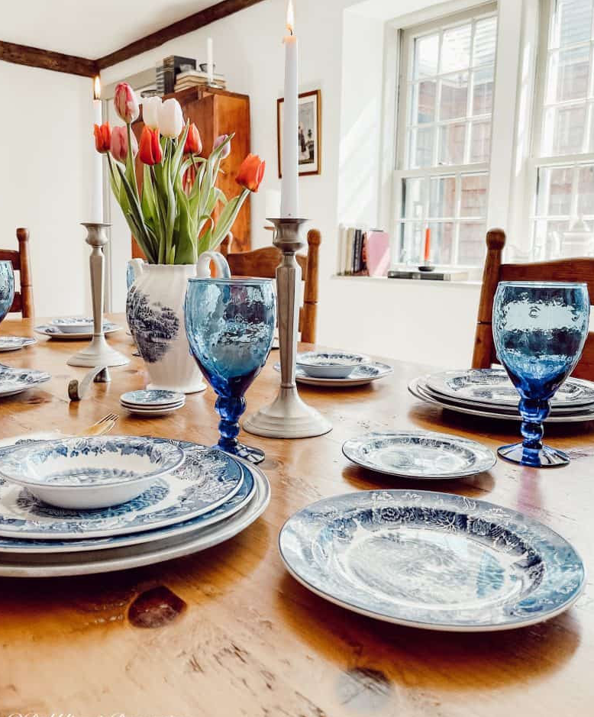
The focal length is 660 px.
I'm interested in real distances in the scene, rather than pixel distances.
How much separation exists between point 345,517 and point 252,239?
156 inches

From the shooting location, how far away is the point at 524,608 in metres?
0.36

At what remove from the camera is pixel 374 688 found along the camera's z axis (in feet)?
1.06

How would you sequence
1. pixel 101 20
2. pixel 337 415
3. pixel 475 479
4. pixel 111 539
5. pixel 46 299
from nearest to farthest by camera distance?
pixel 111 539, pixel 475 479, pixel 337 415, pixel 101 20, pixel 46 299

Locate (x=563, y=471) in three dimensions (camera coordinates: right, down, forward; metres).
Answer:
(0.27, 0.11, 0.66)

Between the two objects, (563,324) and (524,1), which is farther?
(524,1)

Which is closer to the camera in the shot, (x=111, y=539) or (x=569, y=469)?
(x=111, y=539)

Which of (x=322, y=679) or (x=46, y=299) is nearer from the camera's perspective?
(x=322, y=679)

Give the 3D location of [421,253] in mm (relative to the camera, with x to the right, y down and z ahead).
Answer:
(708, -597, 3741)

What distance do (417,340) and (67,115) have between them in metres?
3.94

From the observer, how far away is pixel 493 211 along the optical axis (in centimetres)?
321

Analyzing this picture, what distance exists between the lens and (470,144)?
344cm

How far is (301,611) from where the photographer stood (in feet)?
1.29

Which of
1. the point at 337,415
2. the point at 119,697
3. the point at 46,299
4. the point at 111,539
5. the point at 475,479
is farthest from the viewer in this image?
the point at 46,299

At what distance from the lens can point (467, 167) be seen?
3434 millimetres

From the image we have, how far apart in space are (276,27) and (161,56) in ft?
4.46

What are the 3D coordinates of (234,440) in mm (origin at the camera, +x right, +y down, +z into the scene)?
(-66, 86, 697)

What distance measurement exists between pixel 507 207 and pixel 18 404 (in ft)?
9.05

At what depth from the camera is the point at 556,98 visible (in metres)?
3.08

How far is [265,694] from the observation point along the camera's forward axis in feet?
1.05

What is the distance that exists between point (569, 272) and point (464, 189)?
2.39m

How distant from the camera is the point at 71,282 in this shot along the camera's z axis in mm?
5798

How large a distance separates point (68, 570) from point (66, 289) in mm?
5765
